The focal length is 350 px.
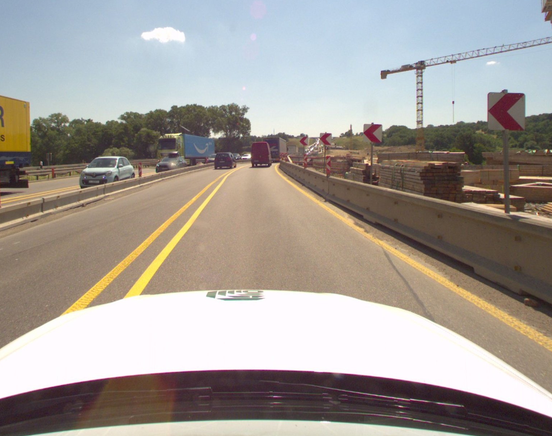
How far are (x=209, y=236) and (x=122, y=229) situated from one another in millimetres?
1959

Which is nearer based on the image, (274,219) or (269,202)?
(274,219)

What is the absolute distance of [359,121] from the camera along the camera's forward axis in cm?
995

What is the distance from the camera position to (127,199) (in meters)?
12.1

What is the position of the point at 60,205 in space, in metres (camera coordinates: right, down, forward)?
(-6.00, -0.31, 9.05)

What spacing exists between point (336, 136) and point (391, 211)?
817 centimetres

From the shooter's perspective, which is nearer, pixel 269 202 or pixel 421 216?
pixel 421 216

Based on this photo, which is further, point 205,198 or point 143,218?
point 205,198

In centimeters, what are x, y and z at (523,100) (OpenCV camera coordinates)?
(325, -157, 494)

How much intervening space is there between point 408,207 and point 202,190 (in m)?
9.95

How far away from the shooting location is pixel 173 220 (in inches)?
327

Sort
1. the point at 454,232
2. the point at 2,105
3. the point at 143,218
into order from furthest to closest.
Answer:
the point at 2,105, the point at 143,218, the point at 454,232

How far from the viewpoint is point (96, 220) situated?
810cm

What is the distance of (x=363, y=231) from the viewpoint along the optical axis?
7771mm

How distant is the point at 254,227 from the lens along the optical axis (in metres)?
7.81

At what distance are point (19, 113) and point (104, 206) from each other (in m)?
7.33

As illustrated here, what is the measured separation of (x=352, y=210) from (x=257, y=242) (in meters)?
4.12

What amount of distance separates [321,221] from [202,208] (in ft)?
11.7

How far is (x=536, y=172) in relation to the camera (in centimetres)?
1926

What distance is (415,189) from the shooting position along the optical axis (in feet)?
42.4

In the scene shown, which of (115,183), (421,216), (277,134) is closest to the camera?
(421,216)

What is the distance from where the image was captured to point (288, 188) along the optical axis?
52.6ft

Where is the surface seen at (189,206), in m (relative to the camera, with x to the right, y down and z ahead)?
(-2.71, -0.34, 10.56)
